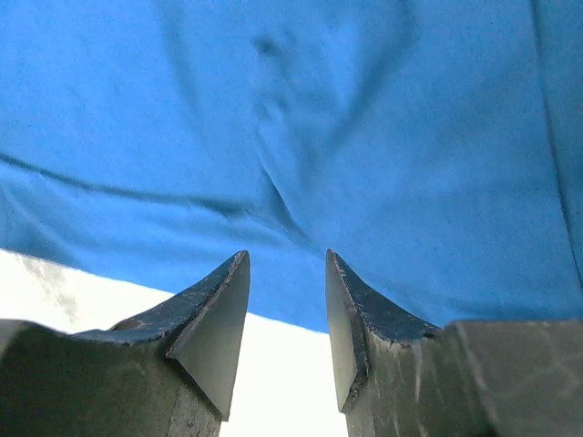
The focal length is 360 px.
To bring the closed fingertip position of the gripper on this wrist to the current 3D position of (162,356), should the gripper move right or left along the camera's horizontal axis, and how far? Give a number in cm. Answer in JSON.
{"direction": "left", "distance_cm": 1.7}

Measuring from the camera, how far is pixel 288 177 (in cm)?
25.3

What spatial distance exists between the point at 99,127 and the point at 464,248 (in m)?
0.315

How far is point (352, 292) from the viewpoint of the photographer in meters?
0.099

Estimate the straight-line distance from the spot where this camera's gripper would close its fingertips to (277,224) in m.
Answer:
0.120

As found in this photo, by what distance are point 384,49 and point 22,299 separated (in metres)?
0.561

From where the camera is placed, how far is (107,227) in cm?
35.6

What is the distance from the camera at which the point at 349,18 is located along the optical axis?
205mm

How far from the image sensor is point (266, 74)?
0.237 meters

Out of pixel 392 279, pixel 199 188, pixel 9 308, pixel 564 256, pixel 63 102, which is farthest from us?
pixel 9 308

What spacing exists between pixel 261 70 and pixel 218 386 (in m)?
0.201

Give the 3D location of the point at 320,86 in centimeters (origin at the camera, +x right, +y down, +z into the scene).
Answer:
(1.3, -8.1, 22.4)

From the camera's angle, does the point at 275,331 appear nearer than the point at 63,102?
Yes

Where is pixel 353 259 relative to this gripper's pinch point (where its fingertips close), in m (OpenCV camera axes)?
(0.044, 0.011, 0.101)

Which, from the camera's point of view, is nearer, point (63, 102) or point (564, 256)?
point (564, 256)

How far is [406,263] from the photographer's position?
0.234 meters

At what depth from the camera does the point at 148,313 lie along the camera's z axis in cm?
8.5

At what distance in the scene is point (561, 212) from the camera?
0.188m

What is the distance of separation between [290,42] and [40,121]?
0.937ft

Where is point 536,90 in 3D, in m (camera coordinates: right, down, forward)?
(0.118, -0.063, 0.177)

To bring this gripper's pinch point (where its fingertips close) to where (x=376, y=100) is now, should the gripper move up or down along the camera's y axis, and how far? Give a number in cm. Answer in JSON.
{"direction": "up", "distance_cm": 8.7}

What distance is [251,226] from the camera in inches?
10.98

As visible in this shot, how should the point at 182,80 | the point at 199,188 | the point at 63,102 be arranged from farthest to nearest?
the point at 63,102, the point at 199,188, the point at 182,80

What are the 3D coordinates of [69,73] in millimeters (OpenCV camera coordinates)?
(-205, -128, 316)

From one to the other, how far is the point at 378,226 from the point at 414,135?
6.2 cm

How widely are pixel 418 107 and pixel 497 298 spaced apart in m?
0.123

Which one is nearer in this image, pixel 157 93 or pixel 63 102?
pixel 157 93
